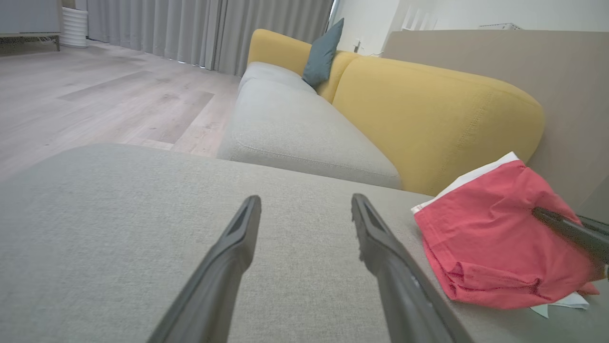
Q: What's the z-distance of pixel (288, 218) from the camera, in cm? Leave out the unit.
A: 31.1
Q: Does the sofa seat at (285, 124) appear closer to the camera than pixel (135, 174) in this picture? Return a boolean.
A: false
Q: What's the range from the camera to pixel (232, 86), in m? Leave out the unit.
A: 2.708
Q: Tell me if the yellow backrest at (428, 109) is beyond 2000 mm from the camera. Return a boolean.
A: false
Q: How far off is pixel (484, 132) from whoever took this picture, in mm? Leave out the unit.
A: 614
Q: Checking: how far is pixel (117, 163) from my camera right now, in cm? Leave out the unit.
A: 33.3
